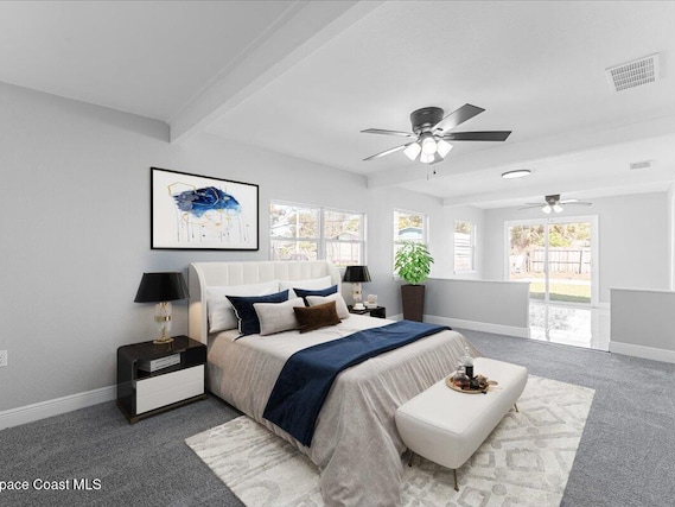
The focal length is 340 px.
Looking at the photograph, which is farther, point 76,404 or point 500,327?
point 500,327

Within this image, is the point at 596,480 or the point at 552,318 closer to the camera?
the point at 596,480

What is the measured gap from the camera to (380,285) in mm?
5969

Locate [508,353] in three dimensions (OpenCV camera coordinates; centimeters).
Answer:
(221, 130, 453)

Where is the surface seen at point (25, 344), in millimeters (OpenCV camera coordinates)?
(-2502, 732, 2580)

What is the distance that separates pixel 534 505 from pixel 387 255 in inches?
176

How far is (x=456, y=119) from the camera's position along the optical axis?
2723 mm

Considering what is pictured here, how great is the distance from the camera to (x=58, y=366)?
2733 millimetres

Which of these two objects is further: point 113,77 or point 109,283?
point 109,283

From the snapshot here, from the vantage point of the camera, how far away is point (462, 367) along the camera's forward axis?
247 cm

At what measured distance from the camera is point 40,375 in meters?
2.64

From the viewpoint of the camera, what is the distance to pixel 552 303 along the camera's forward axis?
331 inches

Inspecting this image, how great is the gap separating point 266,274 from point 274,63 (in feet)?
7.93

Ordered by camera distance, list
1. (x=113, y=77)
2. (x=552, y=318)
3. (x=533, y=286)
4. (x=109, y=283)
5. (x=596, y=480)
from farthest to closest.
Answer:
(x=533, y=286) → (x=552, y=318) → (x=109, y=283) → (x=113, y=77) → (x=596, y=480)

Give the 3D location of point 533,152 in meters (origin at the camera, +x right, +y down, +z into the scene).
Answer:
(2.27, -1.18, 4.07)

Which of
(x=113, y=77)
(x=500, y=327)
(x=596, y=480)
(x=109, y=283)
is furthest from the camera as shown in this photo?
(x=500, y=327)

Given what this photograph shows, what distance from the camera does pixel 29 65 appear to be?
232cm

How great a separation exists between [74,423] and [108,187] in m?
1.99

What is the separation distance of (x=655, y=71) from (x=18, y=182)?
4934 mm

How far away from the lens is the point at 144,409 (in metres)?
2.63

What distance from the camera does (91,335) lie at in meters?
2.90

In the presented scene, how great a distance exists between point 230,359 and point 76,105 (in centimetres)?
258

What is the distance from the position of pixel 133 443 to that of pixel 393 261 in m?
4.82
